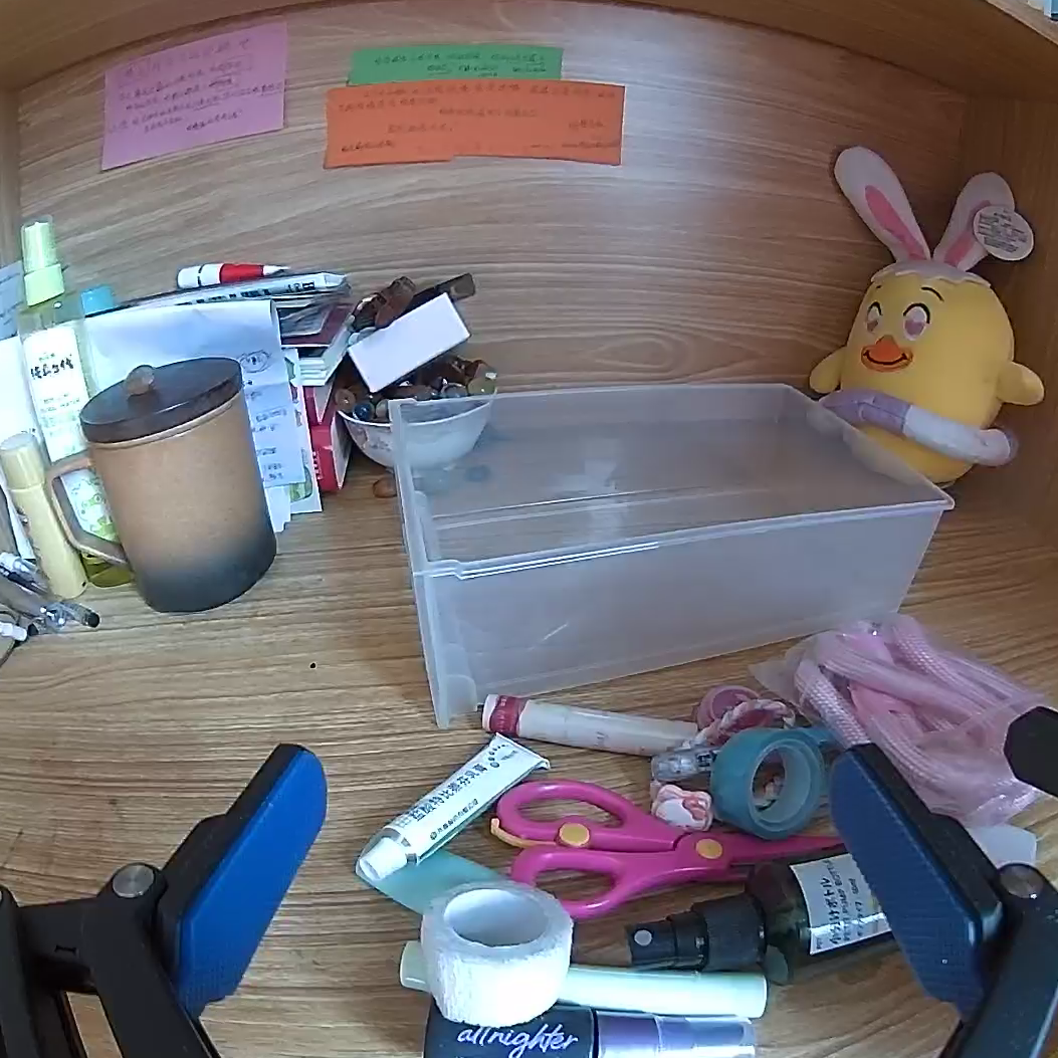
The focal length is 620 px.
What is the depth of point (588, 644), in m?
0.246
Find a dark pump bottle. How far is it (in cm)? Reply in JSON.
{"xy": [810, 917], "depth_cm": 14.0}
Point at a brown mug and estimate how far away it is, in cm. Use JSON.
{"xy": [168, 450], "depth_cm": 22.9}
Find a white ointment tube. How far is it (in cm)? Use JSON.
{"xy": [503, 763], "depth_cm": 21.3}
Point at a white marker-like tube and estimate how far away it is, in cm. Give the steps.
Position in the image: (642, 735)
Opposite edges: (483, 713), (685, 742)
Size in the image = √((685 - 483)² + (742 - 713)²) = 204 px
Physical size ≈ 7.8 cm
Distance from the camera = focal length · physical size / size in the image = 620 · 7.8 / 204 = 23.7 cm
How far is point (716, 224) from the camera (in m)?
0.415
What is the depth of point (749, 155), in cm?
38.2
